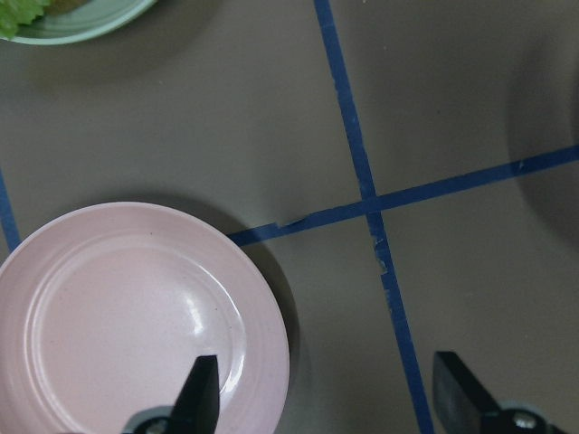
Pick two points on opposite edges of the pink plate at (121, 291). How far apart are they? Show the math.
True size ≈ 14.0 cm
Opposite edges: (144, 203), (144, 410)
Size in pixels = 410 - 203 = 207 px
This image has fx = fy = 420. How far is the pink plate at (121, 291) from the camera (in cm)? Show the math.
Distance = focal length · true size / size in pixels = 420 · 14.0 / 207 = 28.4 cm
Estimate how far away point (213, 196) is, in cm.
27.2
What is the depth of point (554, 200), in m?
0.27
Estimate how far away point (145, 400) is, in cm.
28.1
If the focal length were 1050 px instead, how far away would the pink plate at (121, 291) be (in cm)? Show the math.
Distance = focal length · true size / size in pixels = 1050 · 14.0 / 207 = 71.0 cm
